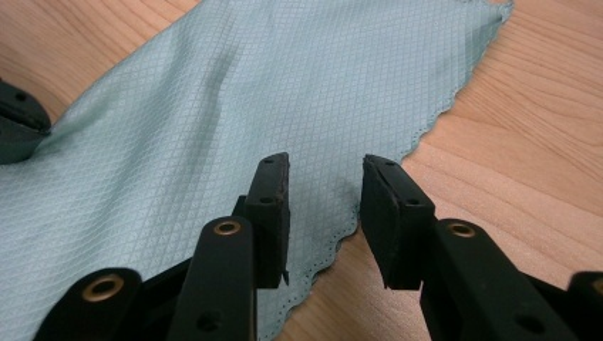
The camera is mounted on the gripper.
[request] Depth reading at point (330, 316) in m?
[reply] 0.097 m.
[request] Estimate how far from the lens point (87, 171) is. I need it in m.
[reply] 0.105 m.
[request] Using depth, how far is point (330, 316) from point (403, 90) in m?
[reply] 0.098 m.
[request] Along the viewing direction, how far away is point (450, 144) in m?
[reply] 0.126 m.
[request] the depth at point (403, 90) in m?
[reply] 0.138 m.
[request] Range to point (226, 54) in m?
[reply] 0.144 m.
[request] How far away does point (196, 124) sit from the point where this was shot in m?
[reply] 0.122 m.
[request] depth from camera for point (595, 193)
I need it in m.
[reply] 0.118 m.
